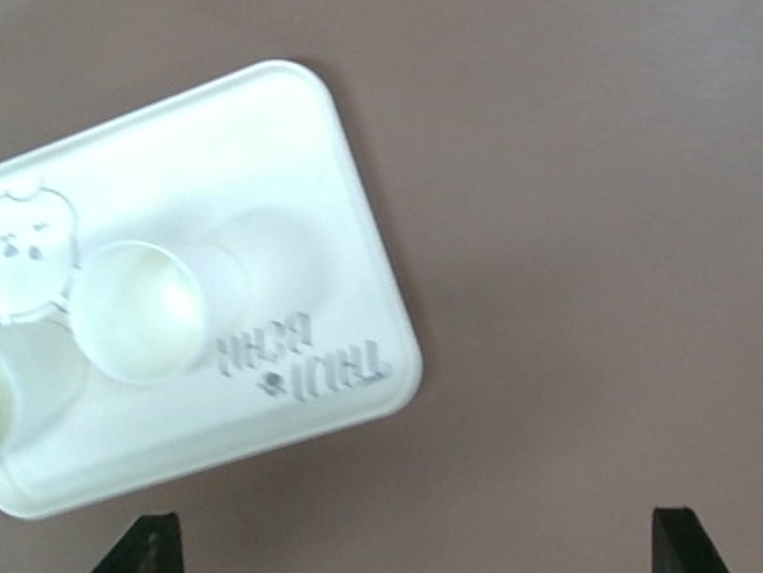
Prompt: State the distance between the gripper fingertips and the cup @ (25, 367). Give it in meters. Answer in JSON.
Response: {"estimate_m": 0.365}

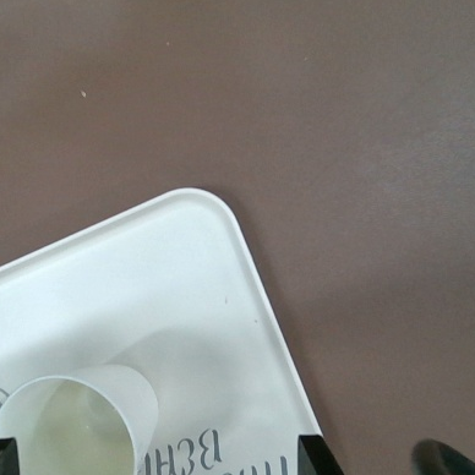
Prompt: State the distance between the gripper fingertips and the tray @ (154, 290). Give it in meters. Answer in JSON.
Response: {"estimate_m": 0.151}

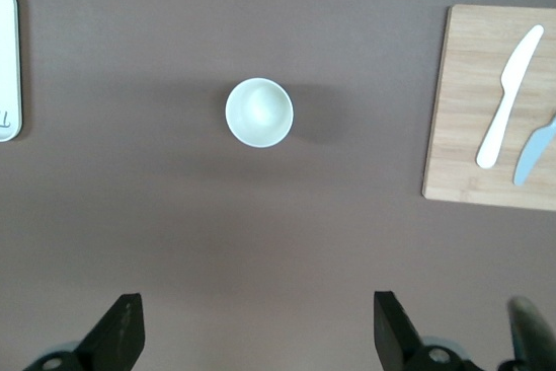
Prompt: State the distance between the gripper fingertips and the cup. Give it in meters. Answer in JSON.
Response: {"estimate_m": 0.344}

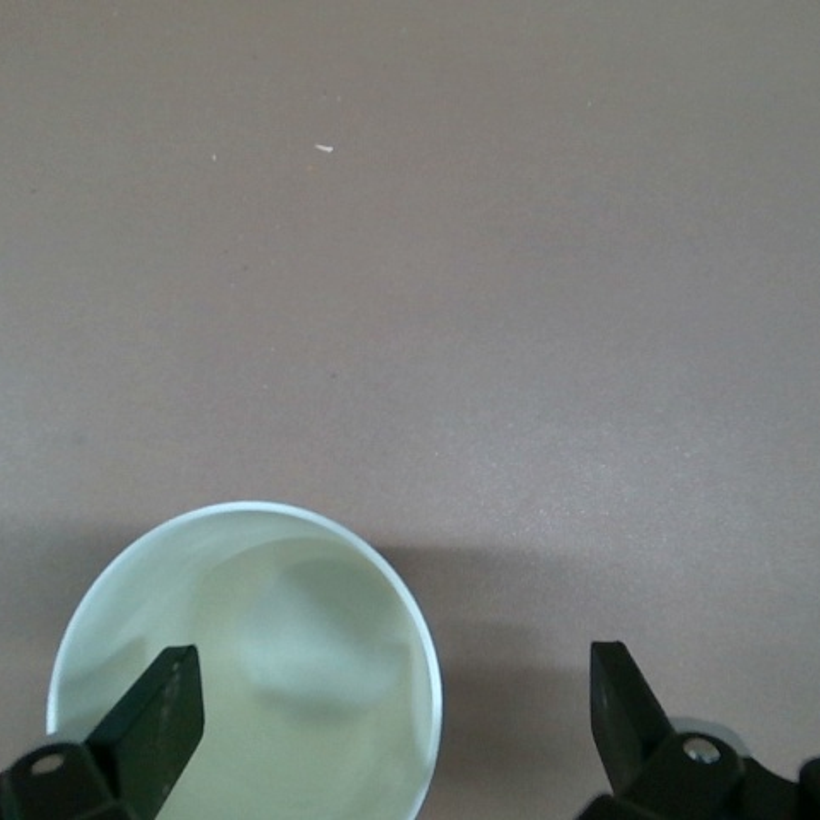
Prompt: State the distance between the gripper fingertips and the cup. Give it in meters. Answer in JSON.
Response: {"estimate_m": 0.046}

